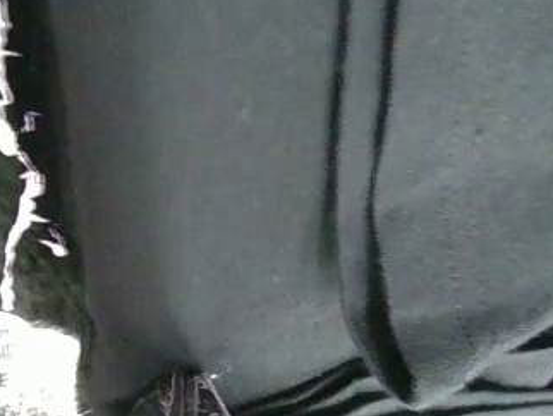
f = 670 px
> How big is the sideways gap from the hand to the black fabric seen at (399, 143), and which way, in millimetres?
right by 38
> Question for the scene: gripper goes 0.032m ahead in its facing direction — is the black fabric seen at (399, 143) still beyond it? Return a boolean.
False
